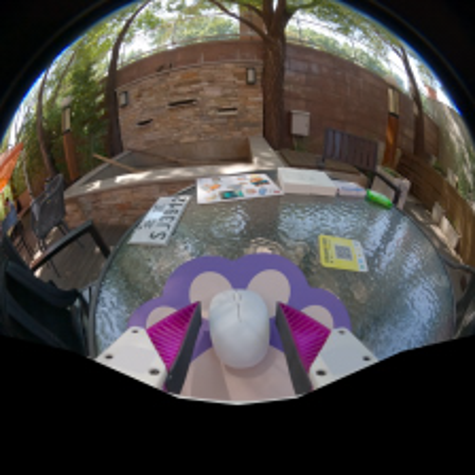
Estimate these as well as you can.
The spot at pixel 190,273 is 0 inches above the table.
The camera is 8 inches above the table.
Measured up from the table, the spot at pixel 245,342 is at 2 inches.
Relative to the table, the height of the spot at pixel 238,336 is 2 inches.
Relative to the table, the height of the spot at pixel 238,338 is 2 inches.
